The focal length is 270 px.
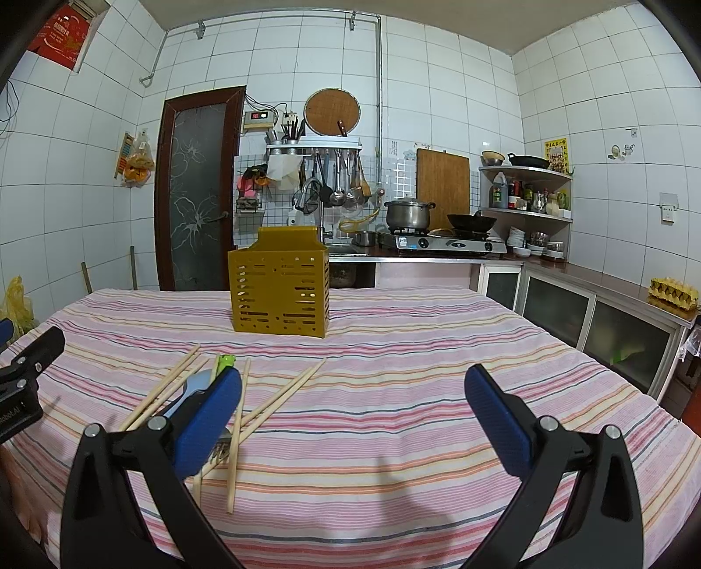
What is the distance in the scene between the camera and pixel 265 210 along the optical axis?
5.338 feet

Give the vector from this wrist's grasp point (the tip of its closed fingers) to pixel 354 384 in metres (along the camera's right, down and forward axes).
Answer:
(0.002, 0.071, 0.156)

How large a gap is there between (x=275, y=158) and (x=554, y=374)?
1616mm

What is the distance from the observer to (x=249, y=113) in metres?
1.417

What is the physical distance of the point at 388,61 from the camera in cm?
146.3

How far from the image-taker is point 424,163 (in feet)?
5.551

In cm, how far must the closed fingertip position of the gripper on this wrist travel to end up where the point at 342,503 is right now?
11.0

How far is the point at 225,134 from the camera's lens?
1.451 m

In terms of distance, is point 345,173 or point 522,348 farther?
point 345,173

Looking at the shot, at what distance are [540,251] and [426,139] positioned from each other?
1171mm

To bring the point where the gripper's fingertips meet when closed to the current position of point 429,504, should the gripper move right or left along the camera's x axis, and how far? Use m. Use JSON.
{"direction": "right", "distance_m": 0.052}

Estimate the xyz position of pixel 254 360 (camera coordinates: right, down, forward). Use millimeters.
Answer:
(-124, 93, 322)

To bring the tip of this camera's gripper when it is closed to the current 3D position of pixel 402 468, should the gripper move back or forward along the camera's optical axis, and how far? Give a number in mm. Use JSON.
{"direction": "forward", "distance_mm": 41}

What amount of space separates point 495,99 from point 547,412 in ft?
8.149

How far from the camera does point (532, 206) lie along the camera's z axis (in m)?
1.553

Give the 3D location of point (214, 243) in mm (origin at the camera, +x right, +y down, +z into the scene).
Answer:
(-928, -299, 1649)

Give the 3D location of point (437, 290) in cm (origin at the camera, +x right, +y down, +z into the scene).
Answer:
(20.9, 0.8, 63.3)

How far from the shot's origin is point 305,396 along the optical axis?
0.261 m

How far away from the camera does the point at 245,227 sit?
1.639 m

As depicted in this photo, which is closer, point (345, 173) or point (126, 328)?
point (126, 328)

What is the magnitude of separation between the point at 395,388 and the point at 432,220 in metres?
1.689

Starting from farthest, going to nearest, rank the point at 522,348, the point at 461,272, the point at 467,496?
the point at 461,272
the point at 522,348
the point at 467,496

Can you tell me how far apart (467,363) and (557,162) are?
6.970 feet

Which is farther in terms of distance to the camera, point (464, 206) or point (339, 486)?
point (464, 206)

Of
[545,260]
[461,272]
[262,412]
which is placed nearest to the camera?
[262,412]

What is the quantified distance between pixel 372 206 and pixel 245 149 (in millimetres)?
933

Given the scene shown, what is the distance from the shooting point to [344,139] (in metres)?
1.556
